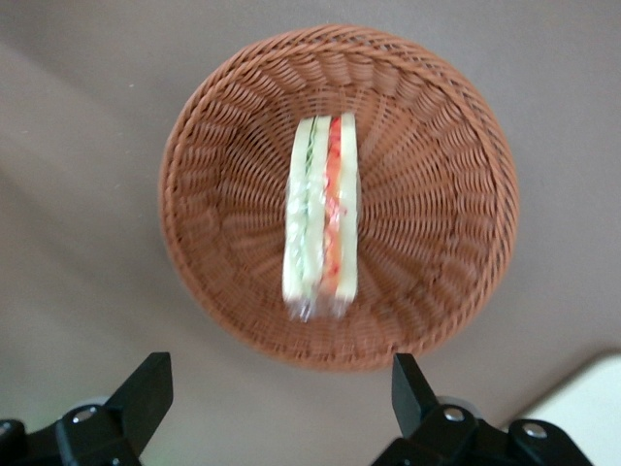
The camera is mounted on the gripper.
Which of the spot at (x=565, y=276) or the spot at (x=193, y=98) is the shorter distance from the camera?
spot at (x=193, y=98)

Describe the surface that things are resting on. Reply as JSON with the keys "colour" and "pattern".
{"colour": "grey", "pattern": "plain"}

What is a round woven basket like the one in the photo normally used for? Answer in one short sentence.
It is normally used for holding or serving food and other small items.

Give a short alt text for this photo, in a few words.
Wrapped sandwich in a round woven basket

From the camera, how far is the tray near (x=586, y=408), in millimetres?
398

quick q: the spot at (x=423, y=41) under 550 millimeters from the cam? Yes or no?
Yes

